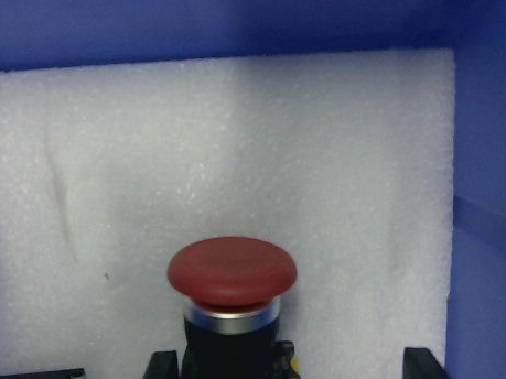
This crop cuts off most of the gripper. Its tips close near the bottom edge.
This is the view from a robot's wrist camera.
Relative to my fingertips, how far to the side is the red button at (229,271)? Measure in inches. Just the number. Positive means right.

-0.7

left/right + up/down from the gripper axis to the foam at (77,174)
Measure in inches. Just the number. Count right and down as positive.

[-2.7, -2.4]

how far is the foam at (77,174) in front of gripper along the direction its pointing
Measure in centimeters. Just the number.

1.3

